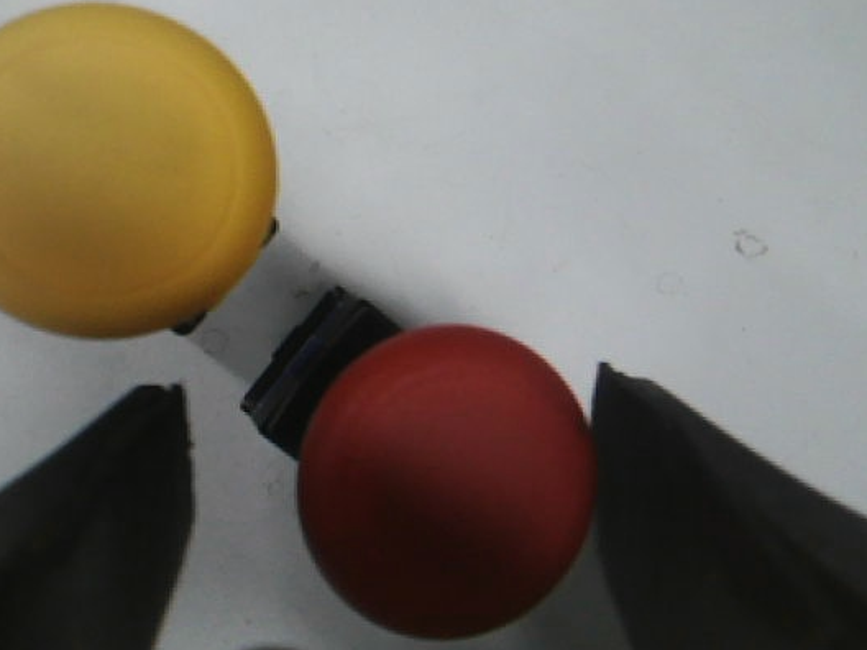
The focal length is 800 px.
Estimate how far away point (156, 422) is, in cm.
10.4
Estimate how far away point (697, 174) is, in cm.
19.3
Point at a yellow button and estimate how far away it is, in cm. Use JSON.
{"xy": [100, 183], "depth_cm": 9.0}
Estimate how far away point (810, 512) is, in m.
0.080
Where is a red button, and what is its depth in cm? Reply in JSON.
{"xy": [447, 491], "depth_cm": 9.8}
